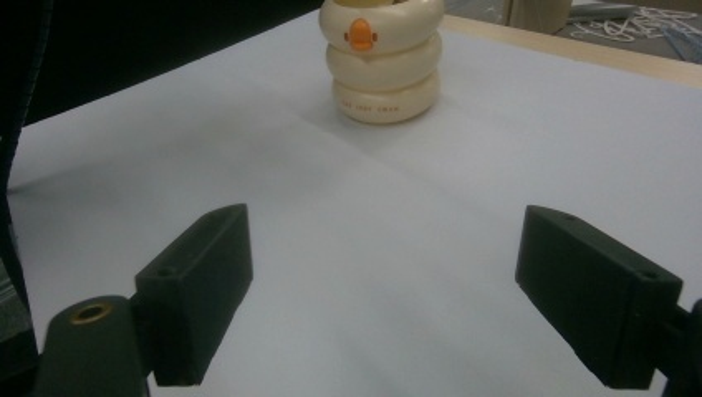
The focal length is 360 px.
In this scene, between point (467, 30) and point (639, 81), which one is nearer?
point (639, 81)

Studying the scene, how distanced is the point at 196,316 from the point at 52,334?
0.022 metres

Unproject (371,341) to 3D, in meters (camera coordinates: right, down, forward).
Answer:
(0.011, 0.075, 0.188)

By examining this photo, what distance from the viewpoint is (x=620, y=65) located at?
394 millimetres

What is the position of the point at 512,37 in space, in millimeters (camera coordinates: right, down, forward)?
(215, -215, 475)

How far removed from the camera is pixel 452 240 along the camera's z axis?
0.227 m

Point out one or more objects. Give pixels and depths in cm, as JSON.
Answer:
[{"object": "cup", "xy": [381, 63], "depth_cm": 28.2}]

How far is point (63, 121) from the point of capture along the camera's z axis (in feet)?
1.331

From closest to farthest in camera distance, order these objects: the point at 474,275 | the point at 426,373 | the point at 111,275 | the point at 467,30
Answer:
the point at 426,373, the point at 474,275, the point at 111,275, the point at 467,30

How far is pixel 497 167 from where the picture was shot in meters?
0.269

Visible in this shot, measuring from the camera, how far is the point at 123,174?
32.1cm

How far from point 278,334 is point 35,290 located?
17.8 centimetres

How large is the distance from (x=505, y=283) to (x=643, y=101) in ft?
0.766

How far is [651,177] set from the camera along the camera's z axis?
0.799 feet

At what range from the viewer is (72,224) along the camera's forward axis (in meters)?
0.282

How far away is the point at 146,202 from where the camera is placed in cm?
29.0

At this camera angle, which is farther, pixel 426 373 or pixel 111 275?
pixel 111 275

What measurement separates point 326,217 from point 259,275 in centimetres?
6.1
